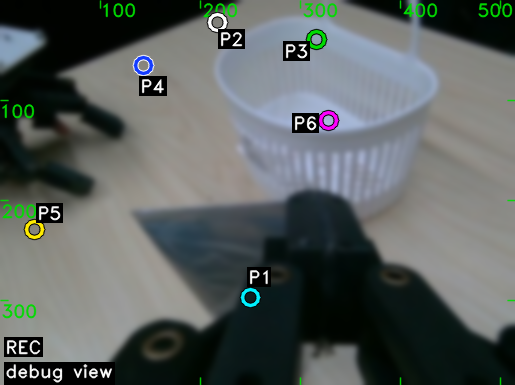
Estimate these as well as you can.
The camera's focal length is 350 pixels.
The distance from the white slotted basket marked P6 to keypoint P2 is 33.1 centimetres.
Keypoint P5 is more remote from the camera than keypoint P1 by 25.1 centimetres.
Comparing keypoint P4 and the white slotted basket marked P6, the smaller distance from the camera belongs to the white slotted basket marked P6.
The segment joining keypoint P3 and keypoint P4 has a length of 29.2 centimetres.
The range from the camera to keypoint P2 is 55.8 centimetres.
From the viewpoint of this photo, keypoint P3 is 29.1 centimetres away.
